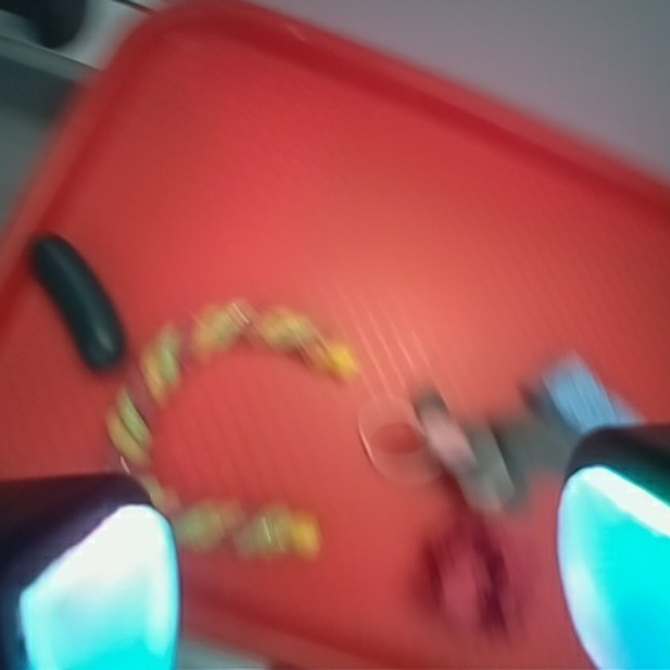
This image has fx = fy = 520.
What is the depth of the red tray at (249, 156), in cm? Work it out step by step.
Real span ≈ 30.1 cm
Opposite edges: (208, 635), (498, 106)
Span in pixels = √((498 - 208)² + (635 - 106)²) = 603 px
Depth = focal length · real span / span in pixels = 520 · 30.1 / 603 = 26.0 cm
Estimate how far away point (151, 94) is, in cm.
26.9
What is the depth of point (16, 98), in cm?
25.7
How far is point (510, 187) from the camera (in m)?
0.294
